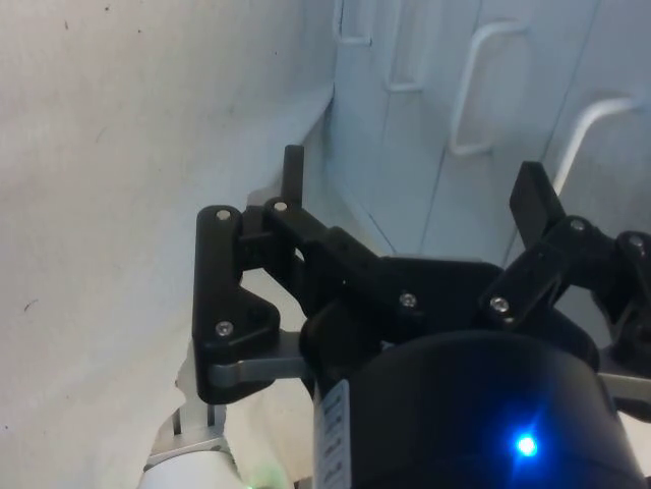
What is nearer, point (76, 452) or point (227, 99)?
point (227, 99)

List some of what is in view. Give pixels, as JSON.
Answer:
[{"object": "small wire handle", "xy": [465, 86]}]

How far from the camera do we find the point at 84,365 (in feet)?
1.985

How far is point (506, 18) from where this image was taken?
29.5cm

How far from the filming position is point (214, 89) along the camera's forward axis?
18.80 inches

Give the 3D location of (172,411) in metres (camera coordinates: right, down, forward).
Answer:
(-0.170, 0.170, 0.680)

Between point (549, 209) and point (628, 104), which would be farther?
point (628, 104)

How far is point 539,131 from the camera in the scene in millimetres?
286

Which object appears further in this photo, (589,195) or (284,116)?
(284,116)

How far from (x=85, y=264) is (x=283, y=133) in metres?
0.203

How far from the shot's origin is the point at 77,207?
49.8cm

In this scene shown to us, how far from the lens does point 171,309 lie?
59.0 centimetres

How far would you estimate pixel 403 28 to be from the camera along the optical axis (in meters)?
0.385

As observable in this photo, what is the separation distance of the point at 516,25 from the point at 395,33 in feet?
0.407

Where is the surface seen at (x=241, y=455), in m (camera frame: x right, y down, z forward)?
(-0.100, 0.234, 0.725)

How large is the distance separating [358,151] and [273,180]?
0.297ft

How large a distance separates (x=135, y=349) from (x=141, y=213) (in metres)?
0.159

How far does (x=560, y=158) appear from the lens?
0.238 meters
